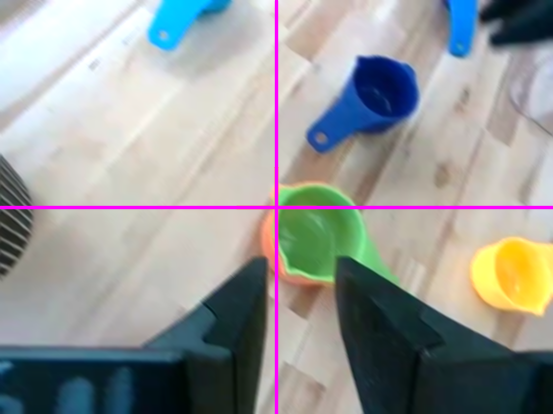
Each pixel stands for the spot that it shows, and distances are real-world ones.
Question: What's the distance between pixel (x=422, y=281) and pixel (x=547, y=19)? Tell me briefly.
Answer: Around 25.4 cm, point to point.

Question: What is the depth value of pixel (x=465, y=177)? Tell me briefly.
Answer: 44.0 cm or so.

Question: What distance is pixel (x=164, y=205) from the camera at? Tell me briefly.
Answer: It's roughly 33.5 cm from the lens.

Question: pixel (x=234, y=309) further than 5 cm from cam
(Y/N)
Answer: Y

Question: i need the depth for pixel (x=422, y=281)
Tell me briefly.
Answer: 38.4 cm from the camera.

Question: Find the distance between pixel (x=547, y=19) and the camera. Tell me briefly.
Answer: Its depth is about 20.4 cm.

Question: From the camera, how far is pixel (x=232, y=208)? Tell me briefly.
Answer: The depth is 35.2 cm.

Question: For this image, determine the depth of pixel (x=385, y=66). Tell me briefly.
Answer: About 40.0 cm from the camera.

